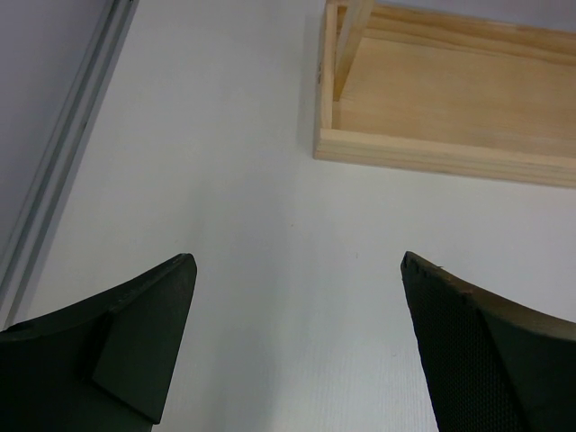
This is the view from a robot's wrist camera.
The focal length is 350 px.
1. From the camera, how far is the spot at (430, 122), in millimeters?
496
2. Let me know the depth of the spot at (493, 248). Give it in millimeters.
442
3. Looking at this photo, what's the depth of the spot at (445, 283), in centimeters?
10.7
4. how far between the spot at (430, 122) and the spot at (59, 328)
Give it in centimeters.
51.3
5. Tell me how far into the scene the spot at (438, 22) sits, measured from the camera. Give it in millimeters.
512
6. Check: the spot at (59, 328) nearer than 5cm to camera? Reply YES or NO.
NO
